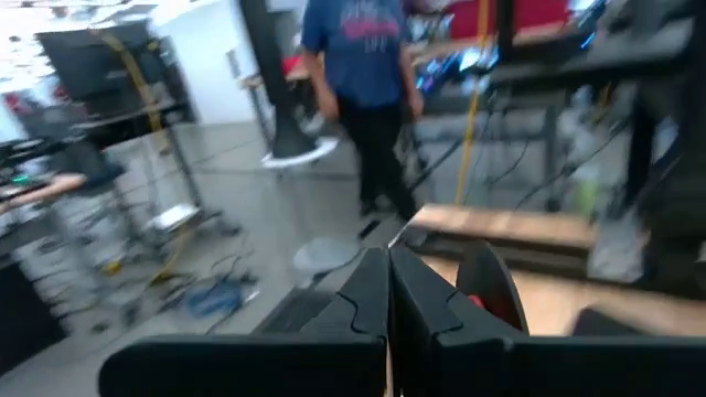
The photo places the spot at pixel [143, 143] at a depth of 239 centimeters.
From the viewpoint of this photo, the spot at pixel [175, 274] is 224 centimeters away.
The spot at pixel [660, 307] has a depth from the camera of 42 centimeters.
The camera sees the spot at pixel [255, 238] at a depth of 249 centimeters.
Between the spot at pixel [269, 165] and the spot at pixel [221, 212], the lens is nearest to the spot at pixel [269, 165].
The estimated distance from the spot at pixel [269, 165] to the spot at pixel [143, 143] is 121 centimeters.
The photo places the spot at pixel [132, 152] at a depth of 243 centimeters.
